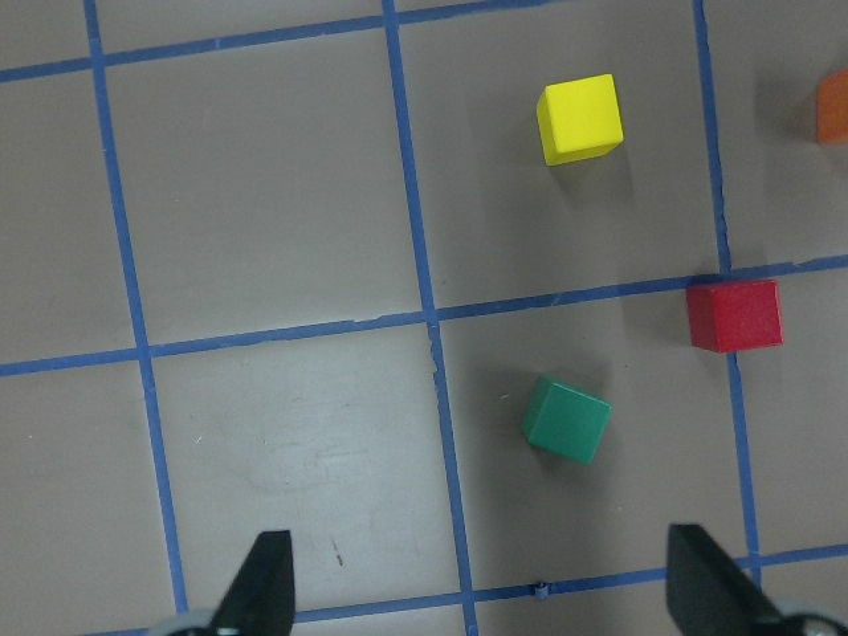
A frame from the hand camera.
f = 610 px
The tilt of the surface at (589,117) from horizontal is 1°.
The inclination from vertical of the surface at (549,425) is 89°.
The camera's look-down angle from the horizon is 87°.
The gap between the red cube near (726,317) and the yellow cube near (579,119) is 4.7 in.
